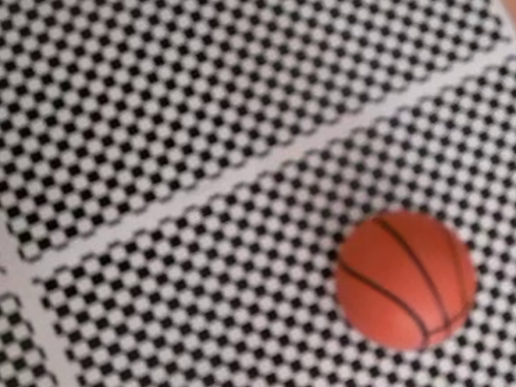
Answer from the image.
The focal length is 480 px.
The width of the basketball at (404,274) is 6 cm.
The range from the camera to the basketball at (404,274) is 20 cm.
